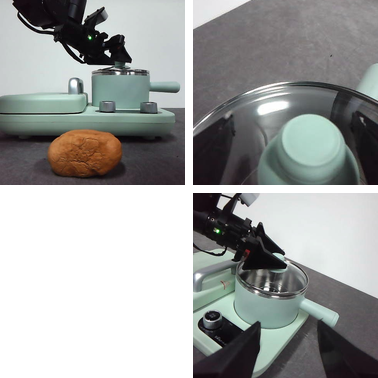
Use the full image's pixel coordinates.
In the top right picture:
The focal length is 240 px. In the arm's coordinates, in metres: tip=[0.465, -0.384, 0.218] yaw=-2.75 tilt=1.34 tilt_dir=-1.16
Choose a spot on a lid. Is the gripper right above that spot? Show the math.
Lid: at (278, 110)
Spot straight below the gripper: (295, 120)
Gap right in the image ≈ -0.015 m
Gap up in the image ≈ 0.052 m
Image right, in the arm's axes = (cos(yaw), sin(yaw)) = (cos(-2.75), sin(-2.75)) = (-0.924, -0.382)
Image up, in the arm's axes = (-sin(yaw), cos(yaw)) = (0.382, -0.924)
Move = gap right × image right + gap up × image up = -0.015 × (-0.924, -0.382) + 0.052 × (0.382, -0.924) = (0.034, -0.042) m
New position = tip + move = (0.465, -0.384) + (0.034, -0.042) = (0.499, -0.426) m
Distance to move = √(0.034² + (-0.042)²) = 0.054 m
Lined up (within 0.02 m)? 0.054 ≥ 0.02, so no
